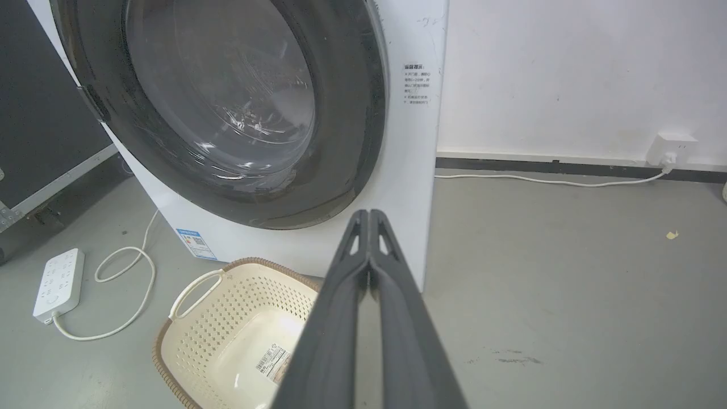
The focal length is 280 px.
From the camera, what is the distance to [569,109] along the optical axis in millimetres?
771

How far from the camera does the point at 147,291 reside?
70.6cm

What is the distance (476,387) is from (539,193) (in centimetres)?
61.2

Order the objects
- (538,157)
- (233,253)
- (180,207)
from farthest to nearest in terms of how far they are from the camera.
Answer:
(538,157) → (233,253) → (180,207)

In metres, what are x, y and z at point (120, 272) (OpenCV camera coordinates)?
(-0.679, 0.200, 0.766)

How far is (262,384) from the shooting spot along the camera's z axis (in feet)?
1.669

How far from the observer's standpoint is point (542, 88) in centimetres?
75.5

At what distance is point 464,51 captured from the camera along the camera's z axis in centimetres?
74.6

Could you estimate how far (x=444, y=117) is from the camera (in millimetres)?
875

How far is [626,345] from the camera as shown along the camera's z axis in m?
0.499

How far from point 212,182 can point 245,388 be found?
1.258ft

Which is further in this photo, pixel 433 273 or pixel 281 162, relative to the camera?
pixel 433 273

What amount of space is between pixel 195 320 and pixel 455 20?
90.4 cm

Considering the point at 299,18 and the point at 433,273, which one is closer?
the point at 299,18

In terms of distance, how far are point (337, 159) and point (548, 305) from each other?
0.555 metres

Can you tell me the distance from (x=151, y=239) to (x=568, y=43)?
1307 millimetres

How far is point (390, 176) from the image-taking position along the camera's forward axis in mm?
416

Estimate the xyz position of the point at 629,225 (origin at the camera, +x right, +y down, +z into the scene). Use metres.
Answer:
(0.717, 0.062, 0.711)

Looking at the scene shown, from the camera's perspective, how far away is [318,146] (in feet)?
1.205

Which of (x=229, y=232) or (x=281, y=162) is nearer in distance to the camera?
(x=281, y=162)

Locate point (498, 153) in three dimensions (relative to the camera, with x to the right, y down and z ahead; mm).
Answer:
(450, -159, 904)

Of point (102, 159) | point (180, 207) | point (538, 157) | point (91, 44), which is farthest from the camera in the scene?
point (102, 159)

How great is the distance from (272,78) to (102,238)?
3.059ft
